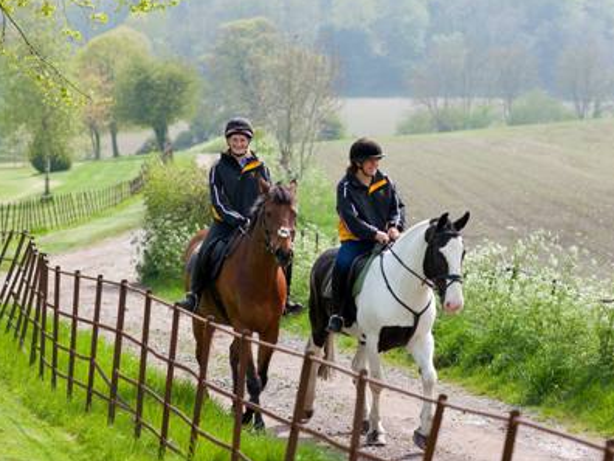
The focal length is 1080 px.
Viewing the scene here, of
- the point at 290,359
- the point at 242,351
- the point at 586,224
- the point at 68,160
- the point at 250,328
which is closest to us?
the point at 242,351

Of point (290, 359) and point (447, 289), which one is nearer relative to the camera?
point (447, 289)

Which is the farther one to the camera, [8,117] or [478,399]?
[8,117]

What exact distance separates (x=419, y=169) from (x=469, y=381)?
49207mm

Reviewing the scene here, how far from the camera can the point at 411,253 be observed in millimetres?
11051

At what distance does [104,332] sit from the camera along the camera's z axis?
19702mm

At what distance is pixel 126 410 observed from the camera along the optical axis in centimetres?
1195

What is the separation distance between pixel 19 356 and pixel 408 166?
51.0m

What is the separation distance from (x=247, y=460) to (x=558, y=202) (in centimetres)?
4288

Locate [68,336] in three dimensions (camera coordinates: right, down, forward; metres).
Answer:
(-3.95, 1.75, 18.23)

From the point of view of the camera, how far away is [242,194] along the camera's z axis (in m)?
12.6

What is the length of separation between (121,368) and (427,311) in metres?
5.25

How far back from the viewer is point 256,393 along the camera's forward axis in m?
11.6

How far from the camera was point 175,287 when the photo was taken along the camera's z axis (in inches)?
1018

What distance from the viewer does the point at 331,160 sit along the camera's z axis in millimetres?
68206

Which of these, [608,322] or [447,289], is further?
[608,322]

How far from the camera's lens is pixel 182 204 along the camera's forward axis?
28.2m

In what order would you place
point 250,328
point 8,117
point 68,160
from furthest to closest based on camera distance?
point 68,160
point 8,117
point 250,328

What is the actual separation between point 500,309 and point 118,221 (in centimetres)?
3111

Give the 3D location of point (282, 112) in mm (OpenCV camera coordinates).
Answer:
(-1036, -5097, 46855)

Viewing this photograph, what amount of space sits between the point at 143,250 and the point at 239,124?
16079 millimetres

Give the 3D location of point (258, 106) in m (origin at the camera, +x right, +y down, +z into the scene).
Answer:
(-2.46, -6.26, 54.70)

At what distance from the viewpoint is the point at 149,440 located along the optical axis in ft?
37.2
